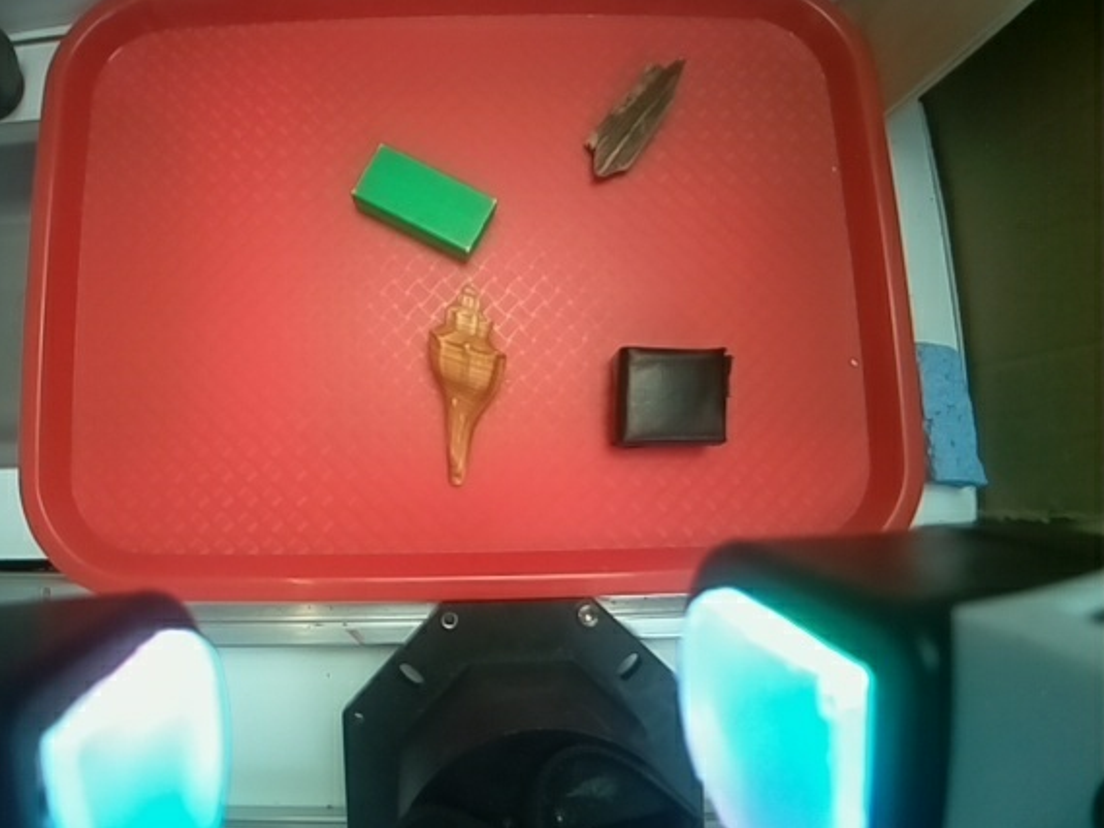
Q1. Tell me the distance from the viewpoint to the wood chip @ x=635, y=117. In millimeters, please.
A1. 303 millimeters

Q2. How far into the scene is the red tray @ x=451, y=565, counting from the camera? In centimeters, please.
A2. 28.3 centimeters

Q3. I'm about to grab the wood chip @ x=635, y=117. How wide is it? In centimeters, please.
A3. 2.2 centimeters

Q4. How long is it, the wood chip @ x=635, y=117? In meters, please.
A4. 0.070 meters

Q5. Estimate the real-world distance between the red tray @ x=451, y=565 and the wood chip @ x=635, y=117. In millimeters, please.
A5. 229 millimeters

